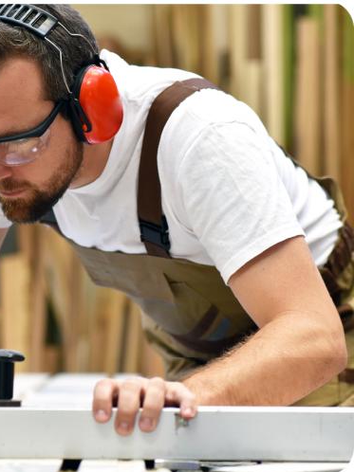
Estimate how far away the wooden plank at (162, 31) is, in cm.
1066.4
